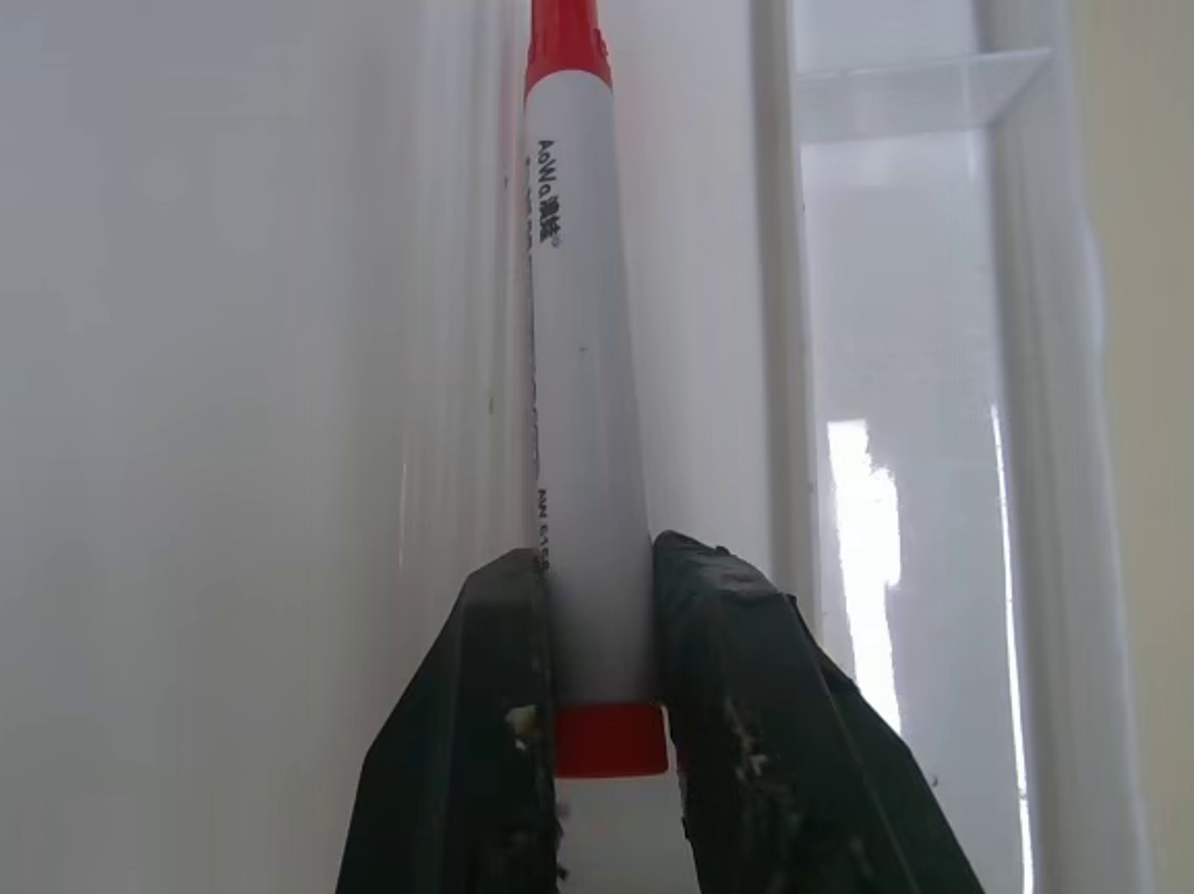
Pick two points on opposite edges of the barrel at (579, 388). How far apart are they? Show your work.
True span ≈ 1.2 cm
Opposite edges: (534, 392), (633, 384)
Span in the image = √((633 − 534)² + (392 − 384)²) = 99 px
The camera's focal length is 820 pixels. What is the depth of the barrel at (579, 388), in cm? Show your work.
Depth = focal length × true span / span in the image = 820 × 1.2 / 99 = 9.9 cm
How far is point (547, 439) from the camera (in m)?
0.098
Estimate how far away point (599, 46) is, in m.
0.116
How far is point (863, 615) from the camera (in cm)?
12.7
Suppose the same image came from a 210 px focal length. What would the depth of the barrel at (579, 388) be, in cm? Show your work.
Depth = focal length × true span / span in the image = 210 × 1.2 / 99 = 2.5 cm
